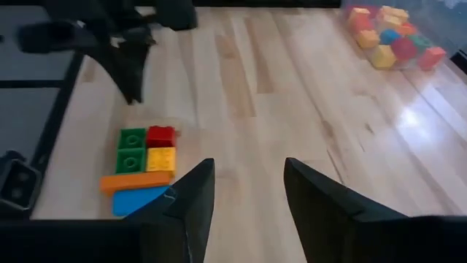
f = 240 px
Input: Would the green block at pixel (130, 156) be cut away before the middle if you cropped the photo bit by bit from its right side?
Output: no
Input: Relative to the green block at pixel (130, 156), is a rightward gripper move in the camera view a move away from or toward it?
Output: away from
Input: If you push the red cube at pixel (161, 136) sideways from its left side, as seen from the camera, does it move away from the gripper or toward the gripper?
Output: toward the gripper
